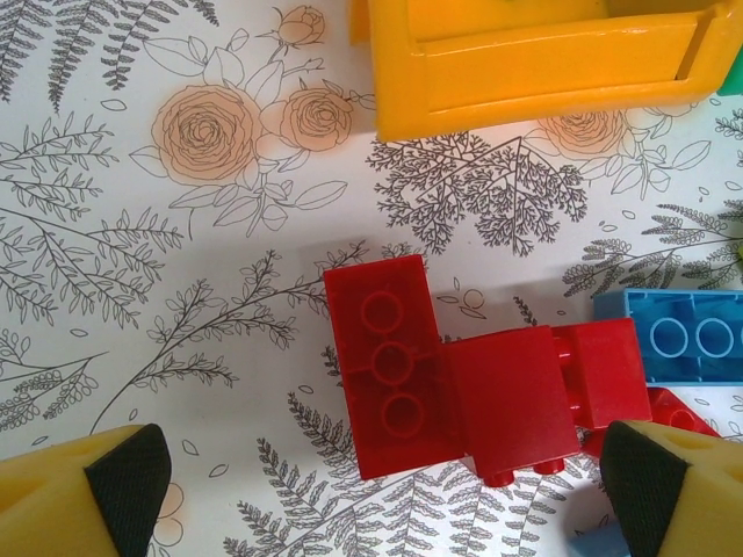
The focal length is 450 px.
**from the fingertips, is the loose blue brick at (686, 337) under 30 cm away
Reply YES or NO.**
YES

